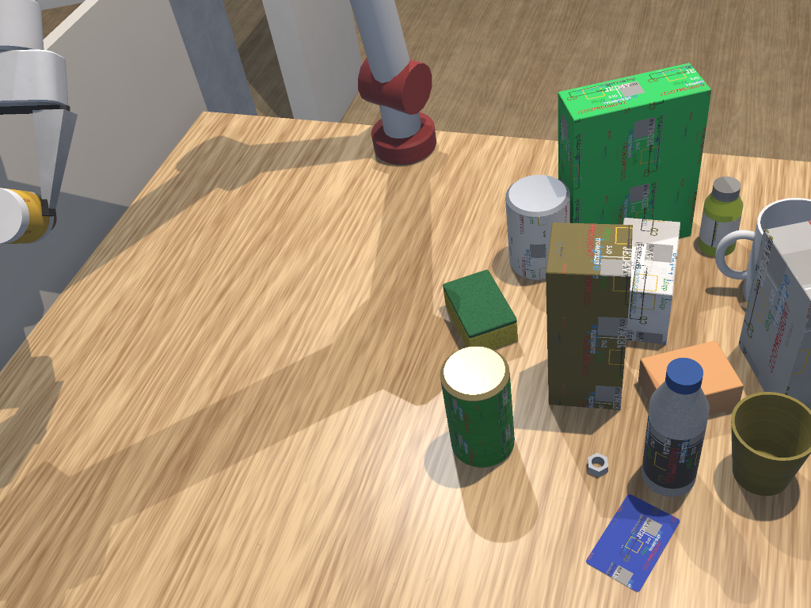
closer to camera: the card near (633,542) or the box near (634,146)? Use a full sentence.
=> Depth-wise, of the card near (633,542) and the box near (634,146), the nearer is the card.
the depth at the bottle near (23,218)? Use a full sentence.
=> Measured from the camera, the bottle near (23,218) is 74.7 centimetres away.
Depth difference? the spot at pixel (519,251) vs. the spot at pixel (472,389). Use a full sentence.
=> The camera's distance to the spot at pixel (519,251) is greater than its distance to the spot at pixel (472,389) by 22.6 centimetres.
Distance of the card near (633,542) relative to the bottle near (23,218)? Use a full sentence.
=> The Euclidean distance from the bottle near (23,218) to the card near (633,542) measures 62.0 centimetres.
